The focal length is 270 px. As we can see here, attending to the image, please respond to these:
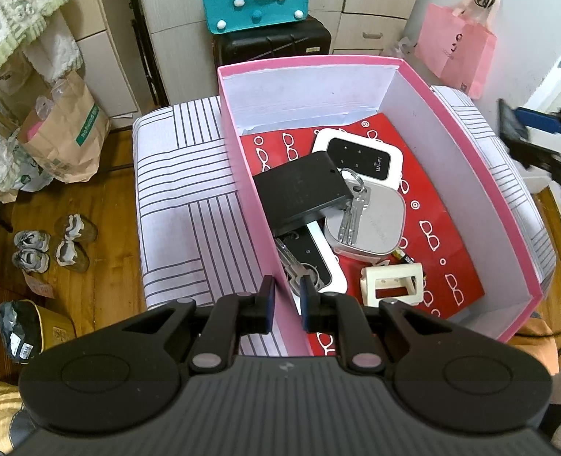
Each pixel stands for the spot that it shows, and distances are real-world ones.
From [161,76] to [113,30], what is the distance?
0.30 m

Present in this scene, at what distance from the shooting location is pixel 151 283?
23.8 centimetres

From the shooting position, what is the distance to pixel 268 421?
4.3cm

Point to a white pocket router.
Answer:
(358, 159)

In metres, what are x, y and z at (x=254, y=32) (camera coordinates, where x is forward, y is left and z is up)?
(0.646, 0.080, 0.570)

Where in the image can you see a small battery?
(402, 256)

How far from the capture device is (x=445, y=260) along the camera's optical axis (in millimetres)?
243

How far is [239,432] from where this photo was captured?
4.0 centimetres

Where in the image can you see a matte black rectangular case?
(302,192)

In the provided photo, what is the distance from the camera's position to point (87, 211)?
99.1 centimetres

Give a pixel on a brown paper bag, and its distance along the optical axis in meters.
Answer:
[64, 139], 0.665 meters

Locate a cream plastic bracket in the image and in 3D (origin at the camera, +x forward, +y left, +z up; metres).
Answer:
(393, 285), at (0.221, -0.099, -0.051)

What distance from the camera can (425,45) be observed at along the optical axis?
0.76 metres

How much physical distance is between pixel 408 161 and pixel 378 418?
300mm

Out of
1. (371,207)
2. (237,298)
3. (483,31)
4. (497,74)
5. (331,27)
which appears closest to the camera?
(237,298)

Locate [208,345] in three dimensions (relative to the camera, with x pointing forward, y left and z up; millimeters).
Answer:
(65, 19, -31)

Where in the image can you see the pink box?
[461,139]

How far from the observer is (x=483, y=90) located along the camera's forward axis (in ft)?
2.15

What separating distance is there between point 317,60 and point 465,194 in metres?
0.20

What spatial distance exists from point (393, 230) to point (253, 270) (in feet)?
0.44

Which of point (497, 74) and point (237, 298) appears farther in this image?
point (497, 74)

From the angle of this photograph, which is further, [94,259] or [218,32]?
[94,259]

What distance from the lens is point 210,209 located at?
0.886 feet
